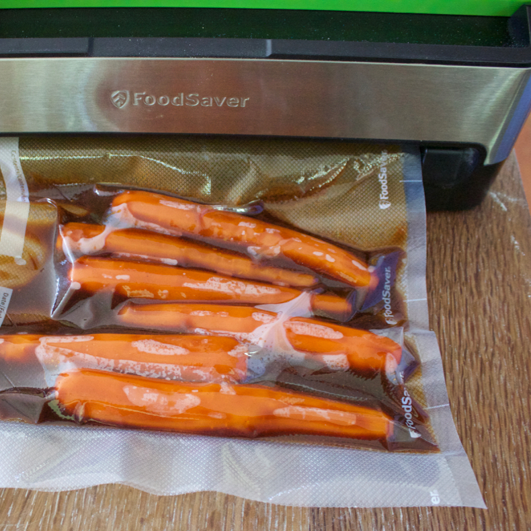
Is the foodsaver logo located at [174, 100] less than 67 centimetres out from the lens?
Yes
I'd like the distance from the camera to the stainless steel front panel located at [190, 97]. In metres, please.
I'd say 0.518 metres.
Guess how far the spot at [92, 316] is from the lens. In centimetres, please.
Maybe 53.3 centimetres.
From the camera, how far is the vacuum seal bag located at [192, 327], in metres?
The depth is 0.522 metres.
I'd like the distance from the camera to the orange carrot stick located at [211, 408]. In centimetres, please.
Around 48.8 centimetres.
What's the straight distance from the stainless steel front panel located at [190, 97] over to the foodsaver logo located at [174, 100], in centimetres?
Just about 1.0 centimetres.
